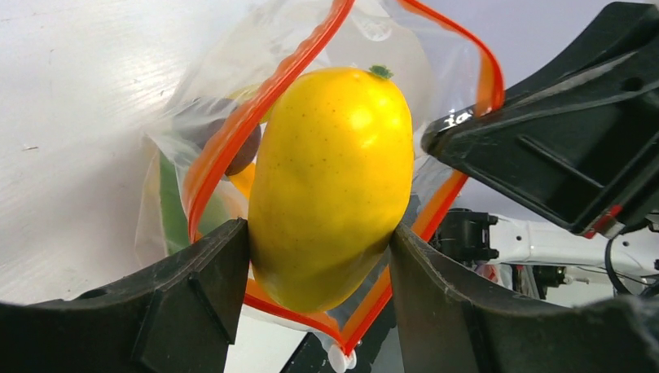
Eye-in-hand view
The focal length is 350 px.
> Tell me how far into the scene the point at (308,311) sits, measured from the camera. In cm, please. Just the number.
13.6
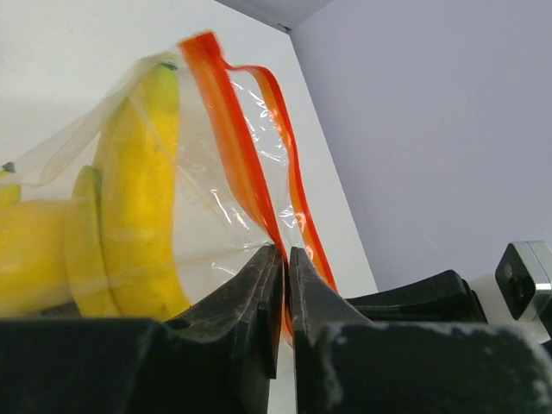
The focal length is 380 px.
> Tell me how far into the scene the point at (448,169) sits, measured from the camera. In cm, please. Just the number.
68.0
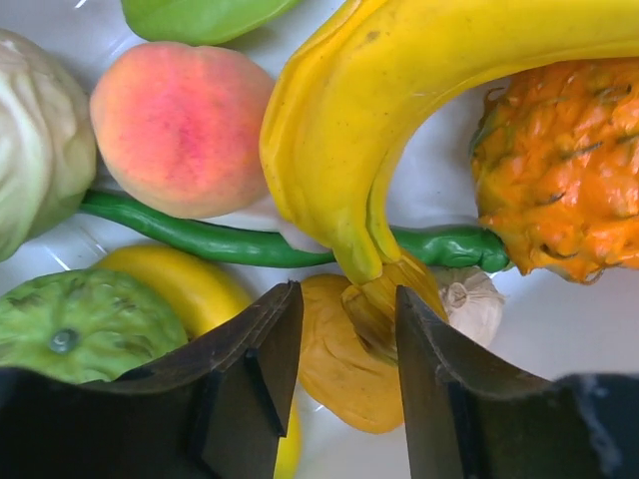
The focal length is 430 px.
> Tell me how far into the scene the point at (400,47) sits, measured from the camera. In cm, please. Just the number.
10.6
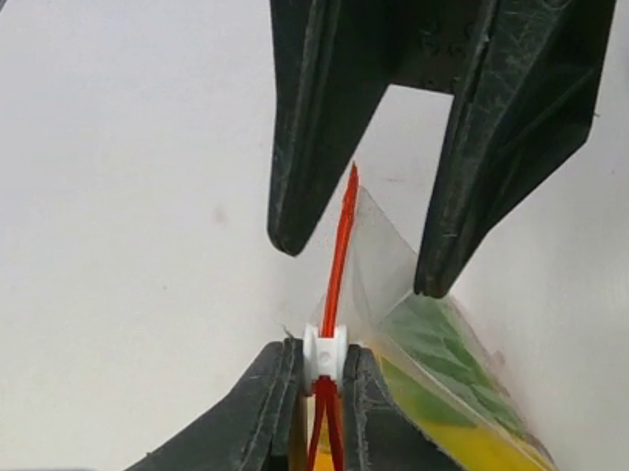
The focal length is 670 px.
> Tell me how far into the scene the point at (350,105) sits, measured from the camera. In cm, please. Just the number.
19.7
